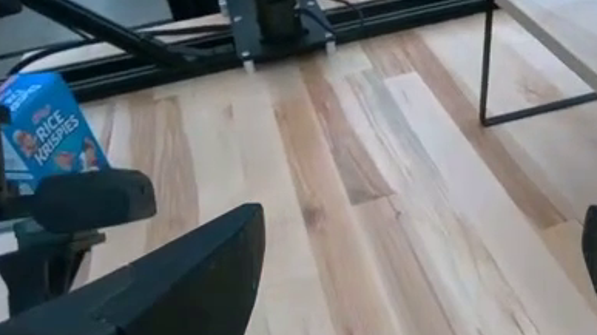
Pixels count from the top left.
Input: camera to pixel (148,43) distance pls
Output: 63.1 cm.
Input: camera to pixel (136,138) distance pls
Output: 58.5 cm.
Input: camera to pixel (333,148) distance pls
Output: 51.1 cm.
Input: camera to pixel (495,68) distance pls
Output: 56.5 cm.
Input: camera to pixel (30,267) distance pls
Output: 26.7 cm.
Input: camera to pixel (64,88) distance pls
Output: 46.3 cm.
